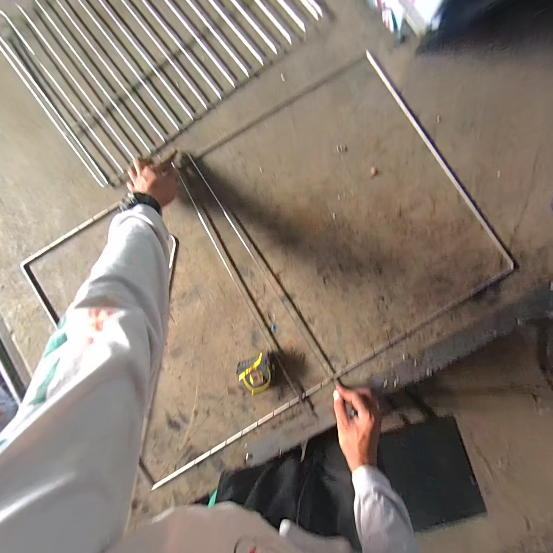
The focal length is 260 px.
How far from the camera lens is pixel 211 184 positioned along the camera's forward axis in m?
0.558

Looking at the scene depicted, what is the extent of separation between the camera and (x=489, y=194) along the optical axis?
0.536 m

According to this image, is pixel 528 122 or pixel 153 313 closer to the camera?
pixel 153 313

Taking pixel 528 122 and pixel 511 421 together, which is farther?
pixel 511 421

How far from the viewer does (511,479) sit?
1237 mm

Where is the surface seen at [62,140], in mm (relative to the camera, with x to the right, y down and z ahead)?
(-480, -305, 575)

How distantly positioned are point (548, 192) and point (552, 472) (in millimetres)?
1556

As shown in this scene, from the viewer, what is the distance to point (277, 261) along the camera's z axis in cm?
54.7

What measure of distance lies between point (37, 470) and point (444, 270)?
2.076 feet

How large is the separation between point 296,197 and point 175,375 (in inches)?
17.89

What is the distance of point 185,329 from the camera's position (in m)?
0.543

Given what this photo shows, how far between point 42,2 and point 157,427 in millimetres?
1019

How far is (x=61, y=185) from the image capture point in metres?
0.574

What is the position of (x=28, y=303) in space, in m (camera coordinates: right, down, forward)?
(-0.549, 0.061, 0.567)

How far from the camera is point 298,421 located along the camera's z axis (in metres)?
0.525

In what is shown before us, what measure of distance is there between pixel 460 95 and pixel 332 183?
331 mm

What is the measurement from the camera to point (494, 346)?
4.047 feet

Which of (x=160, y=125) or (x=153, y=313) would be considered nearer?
(x=153, y=313)

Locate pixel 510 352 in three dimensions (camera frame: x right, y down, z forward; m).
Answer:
(1.129, 0.366, 1.240)

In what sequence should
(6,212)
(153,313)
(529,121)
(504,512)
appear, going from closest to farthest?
(153,313), (529,121), (6,212), (504,512)

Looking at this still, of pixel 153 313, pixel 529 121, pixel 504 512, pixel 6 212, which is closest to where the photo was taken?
pixel 153 313

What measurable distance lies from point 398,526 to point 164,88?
3.015 ft

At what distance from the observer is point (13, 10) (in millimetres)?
611
